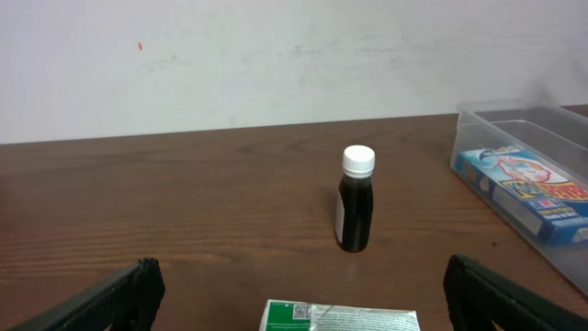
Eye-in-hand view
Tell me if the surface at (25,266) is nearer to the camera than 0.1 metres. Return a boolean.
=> false
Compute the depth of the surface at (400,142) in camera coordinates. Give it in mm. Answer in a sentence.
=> Measured from the camera, the surface at (400,142) is 533 millimetres away.
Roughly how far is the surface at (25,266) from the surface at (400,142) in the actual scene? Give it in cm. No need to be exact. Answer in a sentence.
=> Taking depth into account, the surface at (25,266) and the surface at (400,142) are 54 centimetres apart.
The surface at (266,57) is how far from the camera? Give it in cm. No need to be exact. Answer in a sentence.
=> The surface at (266,57) lies at roughly 55 centimetres from the camera.
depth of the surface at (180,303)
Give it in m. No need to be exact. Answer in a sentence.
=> Looking through the camera, the surface at (180,303) is about 0.27 metres away.
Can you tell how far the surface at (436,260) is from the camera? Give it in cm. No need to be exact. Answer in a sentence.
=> From the lens, the surface at (436,260) is about 31 centimetres away.
